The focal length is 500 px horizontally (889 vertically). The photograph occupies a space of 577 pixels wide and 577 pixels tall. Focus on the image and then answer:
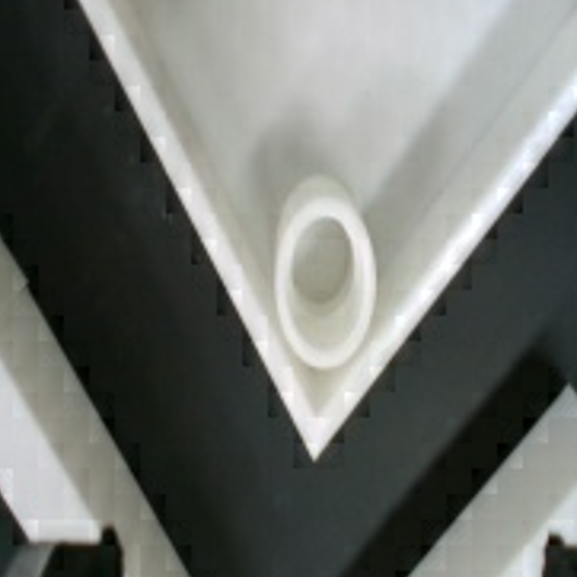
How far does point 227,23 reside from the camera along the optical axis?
0.176 m

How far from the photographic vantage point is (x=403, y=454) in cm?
20.3

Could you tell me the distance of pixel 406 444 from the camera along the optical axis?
20.2 cm

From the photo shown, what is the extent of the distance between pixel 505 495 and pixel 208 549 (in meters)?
0.119

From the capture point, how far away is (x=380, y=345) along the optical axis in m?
0.165

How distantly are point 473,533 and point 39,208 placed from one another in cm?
17.7

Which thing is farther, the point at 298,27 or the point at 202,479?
the point at 202,479

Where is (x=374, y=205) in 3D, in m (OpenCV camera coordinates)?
(0.032, -0.017, 0.185)

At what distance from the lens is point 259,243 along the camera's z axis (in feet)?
0.607

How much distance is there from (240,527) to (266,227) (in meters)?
0.071

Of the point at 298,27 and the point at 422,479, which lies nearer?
the point at 298,27

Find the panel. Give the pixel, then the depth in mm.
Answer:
(447, 151), 183 mm

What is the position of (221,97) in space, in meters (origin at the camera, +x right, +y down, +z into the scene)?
(-0.024, -0.038, 0.179)

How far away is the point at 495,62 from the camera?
0.179m

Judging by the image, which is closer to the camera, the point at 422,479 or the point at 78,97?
the point at 78,97

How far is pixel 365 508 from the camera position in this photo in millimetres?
205

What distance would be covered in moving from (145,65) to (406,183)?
0.093 m

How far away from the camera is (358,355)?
0.167 m
